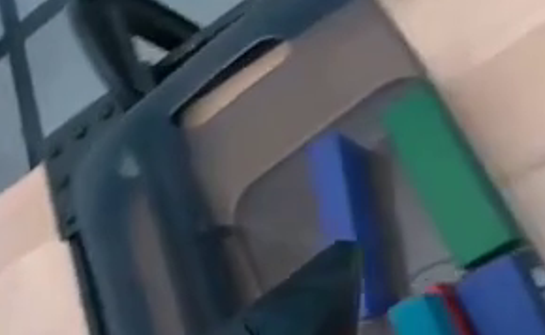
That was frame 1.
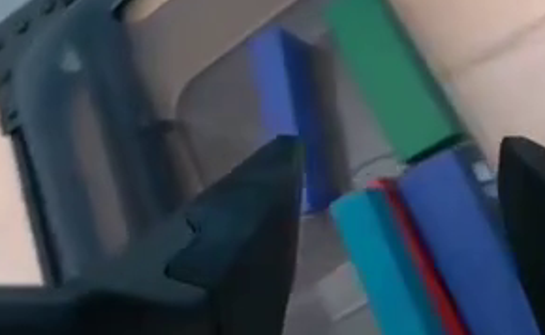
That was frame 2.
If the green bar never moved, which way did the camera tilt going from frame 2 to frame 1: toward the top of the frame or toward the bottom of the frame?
toward the top of the frame
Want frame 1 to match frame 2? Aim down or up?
down
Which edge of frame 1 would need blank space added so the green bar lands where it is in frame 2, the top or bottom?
bottom
